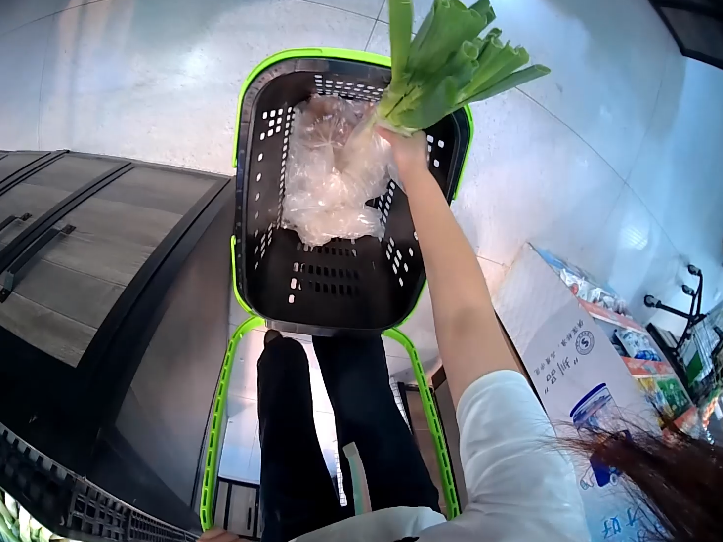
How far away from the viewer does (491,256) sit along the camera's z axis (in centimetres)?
106.4

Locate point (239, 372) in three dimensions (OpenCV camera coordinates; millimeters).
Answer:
(-588, 494, 1340)

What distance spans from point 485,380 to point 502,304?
0.928m

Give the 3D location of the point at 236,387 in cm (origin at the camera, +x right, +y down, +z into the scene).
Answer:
(-63.8, 60.0, 139.2)

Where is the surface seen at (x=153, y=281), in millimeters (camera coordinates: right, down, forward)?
(-335, 16, 408)

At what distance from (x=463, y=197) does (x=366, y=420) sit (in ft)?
2.375

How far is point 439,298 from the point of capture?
377mm

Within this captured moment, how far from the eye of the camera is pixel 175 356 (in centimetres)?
48.5

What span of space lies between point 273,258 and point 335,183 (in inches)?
9.10

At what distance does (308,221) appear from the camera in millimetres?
721

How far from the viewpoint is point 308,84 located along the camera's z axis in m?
0.614

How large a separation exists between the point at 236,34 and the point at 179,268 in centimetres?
64.6

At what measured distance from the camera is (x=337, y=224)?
2.412 ft

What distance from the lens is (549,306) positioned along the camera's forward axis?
2.811 ft

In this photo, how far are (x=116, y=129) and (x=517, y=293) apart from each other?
1.510 metres

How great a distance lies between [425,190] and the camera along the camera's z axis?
0.433 meters

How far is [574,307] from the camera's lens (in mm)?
762

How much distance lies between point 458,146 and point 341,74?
0.712 feet
